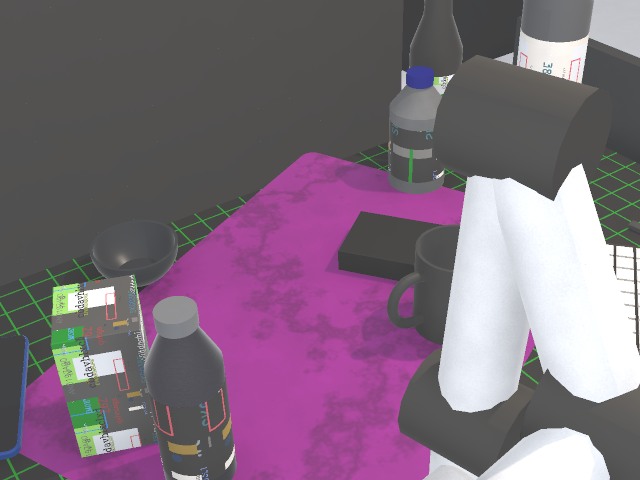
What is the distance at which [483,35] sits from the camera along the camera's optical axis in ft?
10.467

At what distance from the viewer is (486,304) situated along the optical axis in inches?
17.14

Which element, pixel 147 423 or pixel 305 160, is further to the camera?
pixel 305 160

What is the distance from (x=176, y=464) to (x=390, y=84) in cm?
88.2

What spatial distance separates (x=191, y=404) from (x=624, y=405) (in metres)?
0.320

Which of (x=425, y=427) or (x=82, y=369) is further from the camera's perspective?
(x=82, y=369)

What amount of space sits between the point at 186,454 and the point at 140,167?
638mm

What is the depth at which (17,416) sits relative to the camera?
0.728 meters

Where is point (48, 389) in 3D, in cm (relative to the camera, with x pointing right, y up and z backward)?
(-23.6, -13.0, -76.5)

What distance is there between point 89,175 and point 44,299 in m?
0.331

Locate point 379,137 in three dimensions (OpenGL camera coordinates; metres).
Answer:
(0.097, 0.168, -1.438)

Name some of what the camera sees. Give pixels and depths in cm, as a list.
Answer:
- bowl (135, 250): 91.3 cm
- box (103, 363): 65.1 cm

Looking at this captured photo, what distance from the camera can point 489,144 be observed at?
1.287 ft

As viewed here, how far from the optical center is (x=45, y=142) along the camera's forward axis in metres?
1.106

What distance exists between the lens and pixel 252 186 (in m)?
1.333

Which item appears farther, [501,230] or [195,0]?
[195,0]

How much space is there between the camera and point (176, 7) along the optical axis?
112.1 centimetres

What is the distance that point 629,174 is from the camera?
1.026 metres
